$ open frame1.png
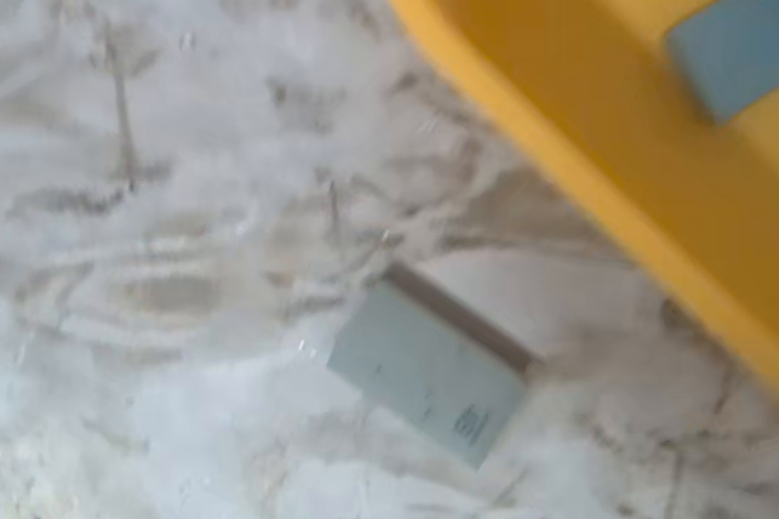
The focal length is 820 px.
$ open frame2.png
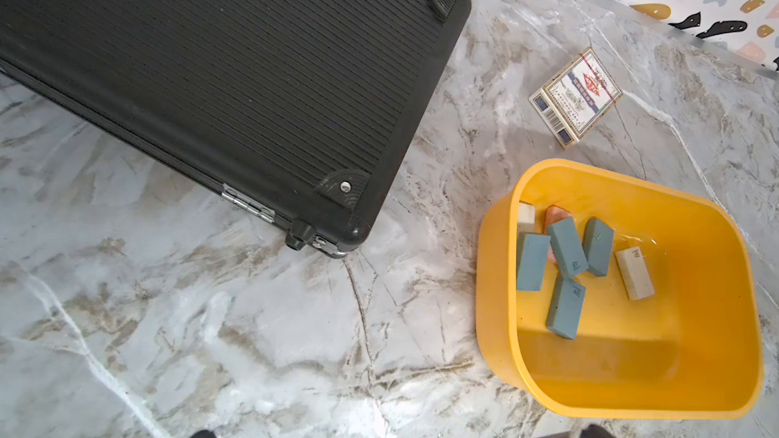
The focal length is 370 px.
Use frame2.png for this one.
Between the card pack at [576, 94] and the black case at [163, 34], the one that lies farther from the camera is the card pack.
